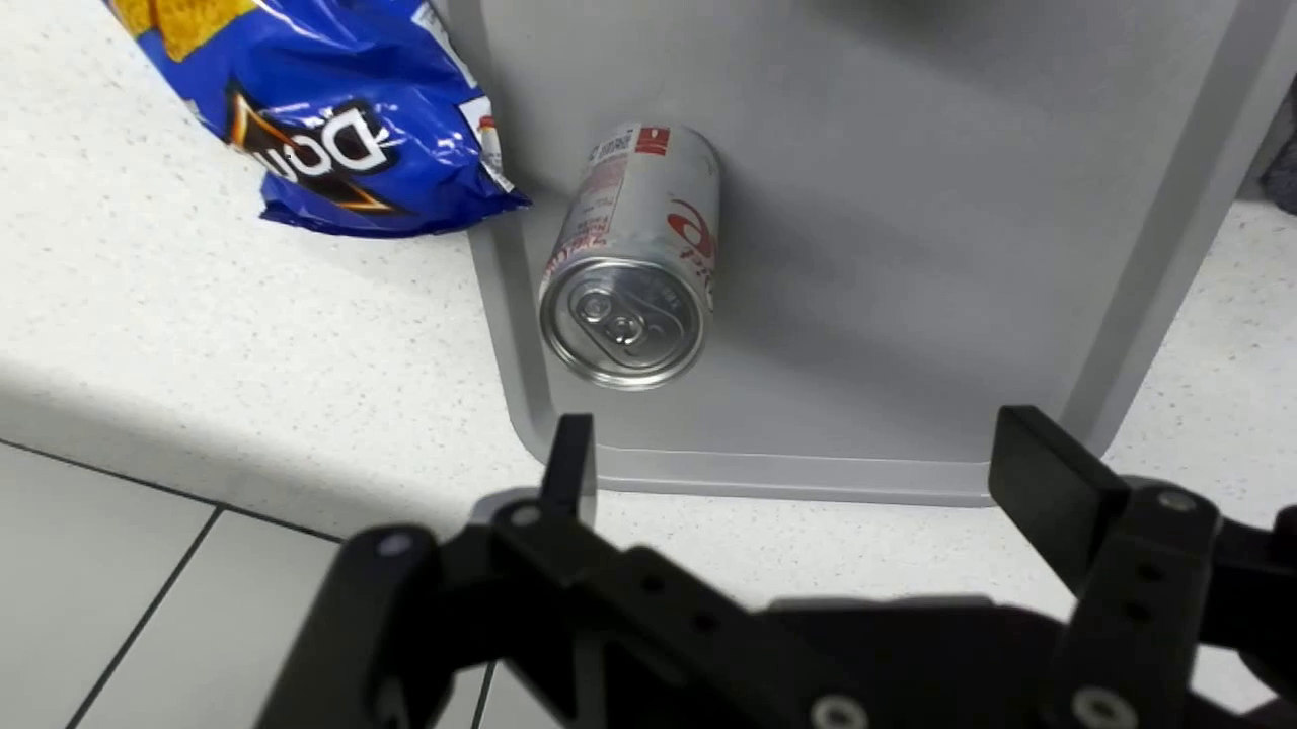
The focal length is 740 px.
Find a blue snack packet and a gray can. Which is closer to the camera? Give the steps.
Blue snack packet: at (356, 133), depth ≈ 26.0 cm
Gray can: at (650, 223), depth ≈ 23.0 cm
Comparison: 23.0 < 26.0
Closer: gray can
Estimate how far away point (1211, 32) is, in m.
0.260
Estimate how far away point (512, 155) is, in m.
0.314
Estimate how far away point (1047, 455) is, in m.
0.135
